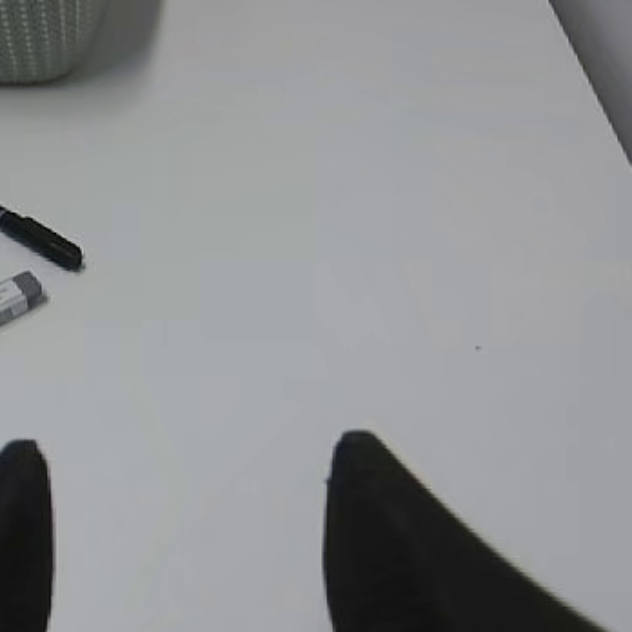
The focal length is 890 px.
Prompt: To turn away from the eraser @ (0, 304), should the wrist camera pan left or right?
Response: right

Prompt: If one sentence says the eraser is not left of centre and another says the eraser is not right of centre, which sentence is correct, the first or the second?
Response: the second

